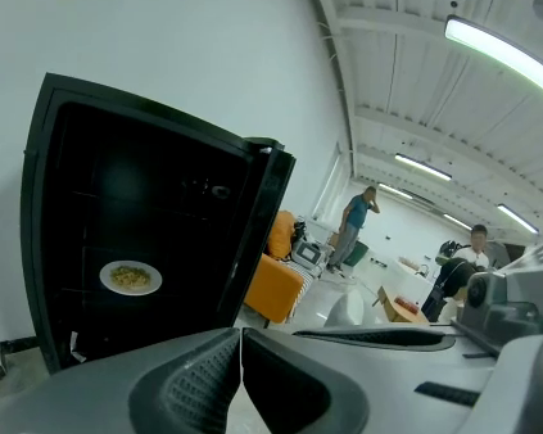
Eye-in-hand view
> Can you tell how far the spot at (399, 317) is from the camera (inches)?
around 62.7 in
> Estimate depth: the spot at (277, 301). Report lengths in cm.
around 138.5 cm
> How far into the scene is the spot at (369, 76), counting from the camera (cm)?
around 242.3 cm
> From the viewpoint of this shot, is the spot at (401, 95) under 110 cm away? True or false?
false
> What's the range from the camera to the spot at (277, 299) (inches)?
around 54.5 in
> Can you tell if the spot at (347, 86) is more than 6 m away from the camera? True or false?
false
